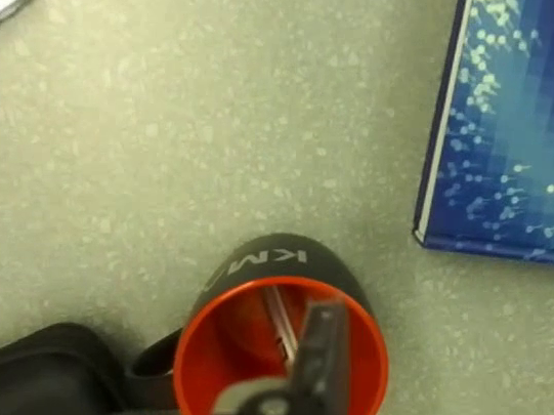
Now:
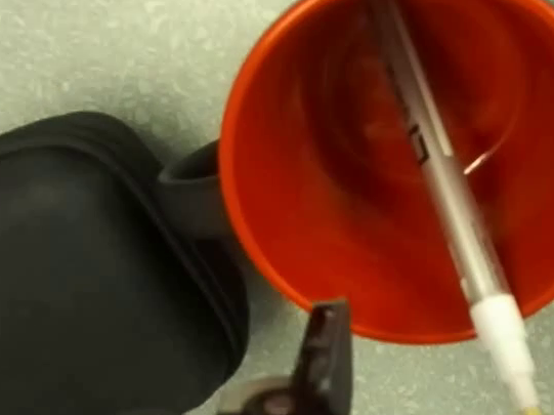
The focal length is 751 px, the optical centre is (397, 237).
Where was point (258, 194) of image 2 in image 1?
[192, 385]
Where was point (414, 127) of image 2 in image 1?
[279, 338]
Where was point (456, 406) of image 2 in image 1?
out of view
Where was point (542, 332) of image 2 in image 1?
out of view
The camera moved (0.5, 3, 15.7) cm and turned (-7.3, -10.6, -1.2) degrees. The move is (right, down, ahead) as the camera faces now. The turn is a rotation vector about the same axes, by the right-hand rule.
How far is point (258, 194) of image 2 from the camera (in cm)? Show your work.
Same point in image 1: (192, 385)
Lens distortion: small
With the camera's turn undone = (192, 385) rotated by (7.3, 10.6, 1.2) degrees = (336, 281)
Disparity in y = 281 − 194 = 87 px
Pixels from centre = 281 − 237 = 44 px
Depth = (focal length × move down − pixels from centre × move ahead) ÷ disparity = (751 × 3 − 44 × 15.7) ÷ 87 = (2253 − 690.8) ÷ 87 = 1562.2 ÷ 87 = 18.0 cm
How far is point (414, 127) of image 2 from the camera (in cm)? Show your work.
Same point in image 1: (279, 338)
Lens distortion: small
With the camera's turn undone = (279, 338) rotated by (7.3, 10.6, 1.2) degrees = (418, 240)
Disparity in y = 240 − 127 = 113 px
Pixels from centre = 240 − 237 = 3 px
Depth = (focal length × move down − pixels from centre × move ahead) ÷ disparity = (751 × 3 − 3 × 15.7) ÷ 113 = (2253 − 47.1) ÷ 113 = 2205.9 ÷ 113 = 19.5 cm
